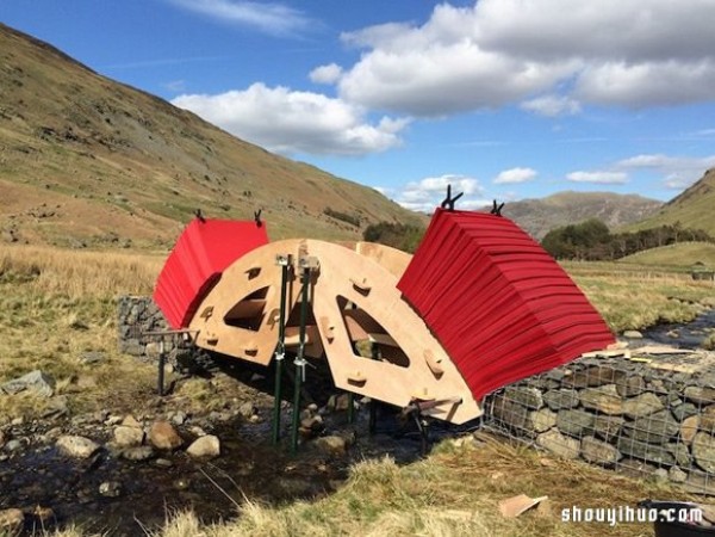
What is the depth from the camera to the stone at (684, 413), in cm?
738.7
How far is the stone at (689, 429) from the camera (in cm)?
733.2
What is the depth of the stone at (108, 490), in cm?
848.0
